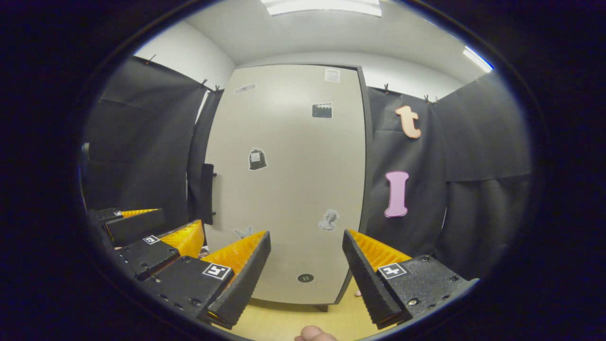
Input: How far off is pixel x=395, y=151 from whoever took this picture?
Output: 81.6 centimetres.
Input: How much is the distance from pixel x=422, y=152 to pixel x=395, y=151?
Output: 22.3 centimetres.
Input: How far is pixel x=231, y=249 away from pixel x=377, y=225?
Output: 89.4 centimetres.
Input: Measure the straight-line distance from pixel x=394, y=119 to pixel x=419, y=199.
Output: 62.4 centimetres.
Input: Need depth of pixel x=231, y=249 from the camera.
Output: 9.5 centimetres.
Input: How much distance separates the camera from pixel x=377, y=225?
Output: 78.6 centimetres.
